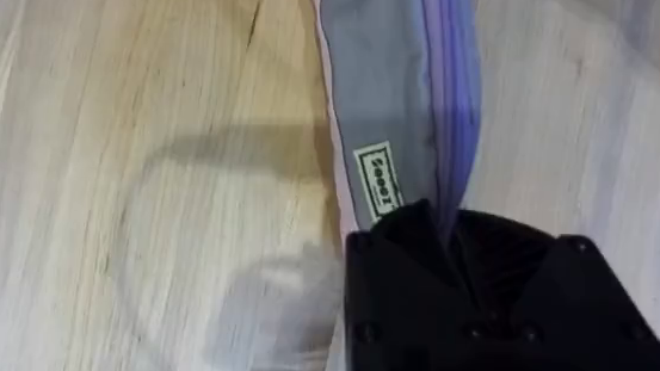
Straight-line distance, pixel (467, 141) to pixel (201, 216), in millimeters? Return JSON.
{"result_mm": 168}
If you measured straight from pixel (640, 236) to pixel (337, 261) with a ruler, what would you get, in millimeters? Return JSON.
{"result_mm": 200}
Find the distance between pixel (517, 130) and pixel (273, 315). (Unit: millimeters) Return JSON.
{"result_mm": 196}
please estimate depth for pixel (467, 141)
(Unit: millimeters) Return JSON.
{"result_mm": 189}
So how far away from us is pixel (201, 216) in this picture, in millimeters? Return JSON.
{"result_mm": 273}
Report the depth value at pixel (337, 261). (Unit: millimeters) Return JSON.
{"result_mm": 275}
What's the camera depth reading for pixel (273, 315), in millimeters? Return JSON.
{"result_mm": 272}
